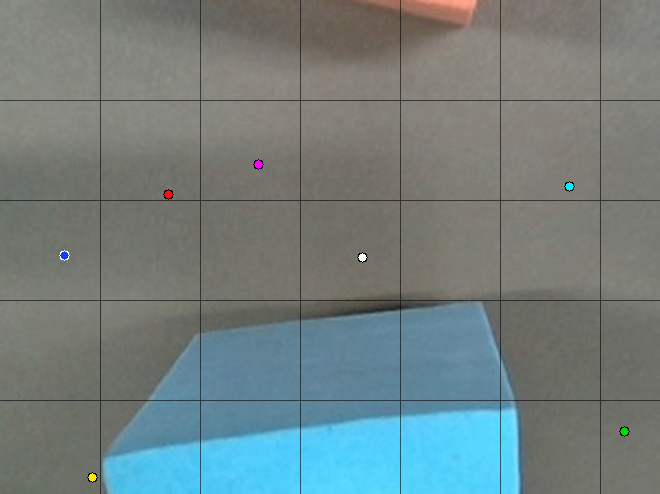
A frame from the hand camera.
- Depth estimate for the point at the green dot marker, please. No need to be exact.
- around 20 centimetres
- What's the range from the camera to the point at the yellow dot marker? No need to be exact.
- around 23 centimetres
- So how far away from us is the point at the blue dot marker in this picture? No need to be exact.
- around 22 centimetres
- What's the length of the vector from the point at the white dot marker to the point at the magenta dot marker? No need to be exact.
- around 3 centimetres
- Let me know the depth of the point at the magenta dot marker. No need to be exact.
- around 20 centimetres
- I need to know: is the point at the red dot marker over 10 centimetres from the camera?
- yep
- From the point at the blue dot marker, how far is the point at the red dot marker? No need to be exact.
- around 3 centimetres
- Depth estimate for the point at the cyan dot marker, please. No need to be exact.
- around 19 centimetres
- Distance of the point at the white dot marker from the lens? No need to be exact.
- around 20 centimetres
